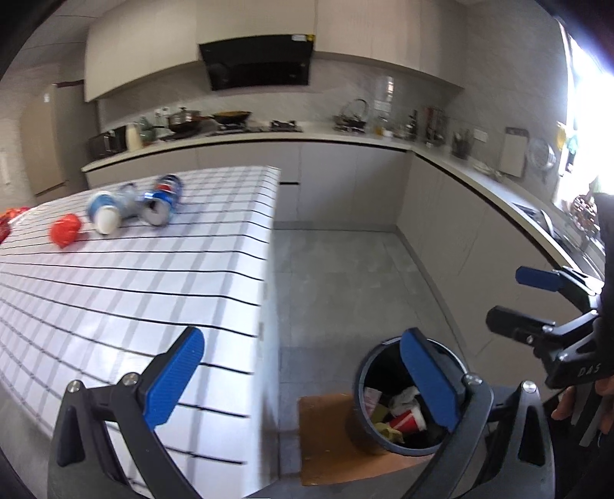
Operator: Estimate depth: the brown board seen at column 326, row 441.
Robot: The depth is 42.7 cm.
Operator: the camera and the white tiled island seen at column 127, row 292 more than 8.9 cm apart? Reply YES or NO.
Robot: YES
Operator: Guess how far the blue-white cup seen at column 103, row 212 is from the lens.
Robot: The camera is 29.1 cm from the blue-white cup seen at column 103, row 212.
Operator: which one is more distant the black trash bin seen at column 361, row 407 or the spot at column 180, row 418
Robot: The more distant is the black trash bin seen at column 361, row 407.
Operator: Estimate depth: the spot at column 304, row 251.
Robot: I'd estimate 169.1 cm.
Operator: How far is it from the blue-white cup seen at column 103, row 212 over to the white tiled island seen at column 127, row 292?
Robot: The distance is about 19.5 cm.
